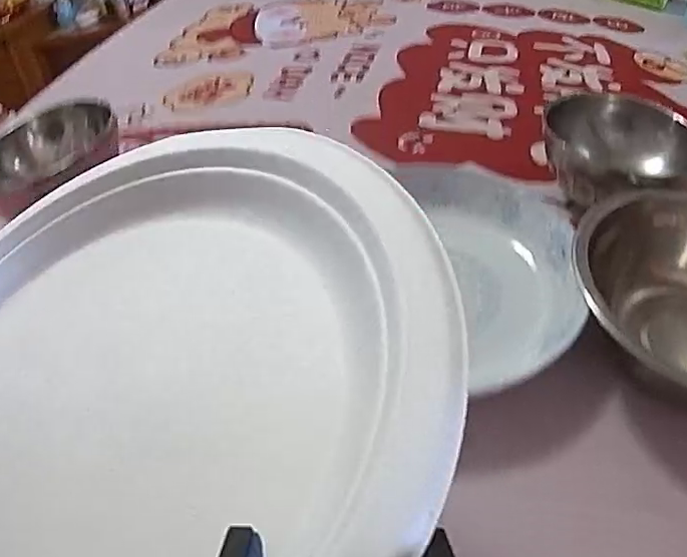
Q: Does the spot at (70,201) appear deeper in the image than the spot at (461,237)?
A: No.
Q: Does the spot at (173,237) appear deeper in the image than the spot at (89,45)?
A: No.
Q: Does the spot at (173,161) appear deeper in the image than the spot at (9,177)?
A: No.
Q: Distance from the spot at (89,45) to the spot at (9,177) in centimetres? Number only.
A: 210.5
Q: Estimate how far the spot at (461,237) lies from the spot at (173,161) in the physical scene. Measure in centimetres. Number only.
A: 19.7
